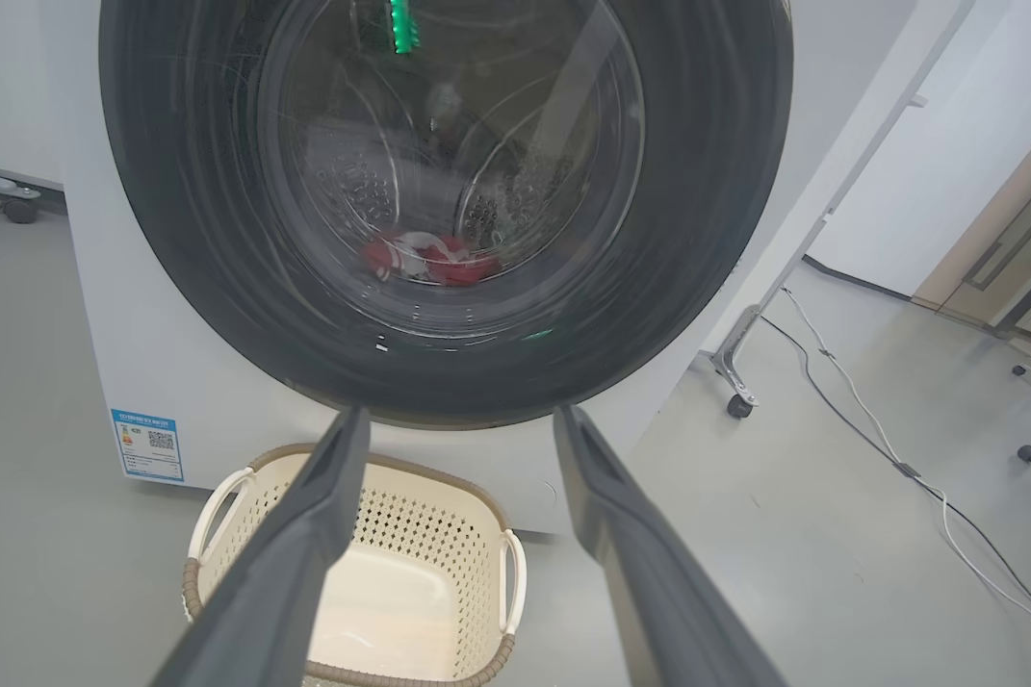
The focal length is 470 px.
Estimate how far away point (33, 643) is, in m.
0.386
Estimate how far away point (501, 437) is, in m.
0.542
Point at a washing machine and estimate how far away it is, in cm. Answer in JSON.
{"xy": [416, 195], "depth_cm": 44.6}
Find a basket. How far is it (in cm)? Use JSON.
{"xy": [416, 619], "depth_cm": 51.8}
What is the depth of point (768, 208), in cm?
38.4
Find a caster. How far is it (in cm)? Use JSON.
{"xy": [17, 208], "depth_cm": 84.6}
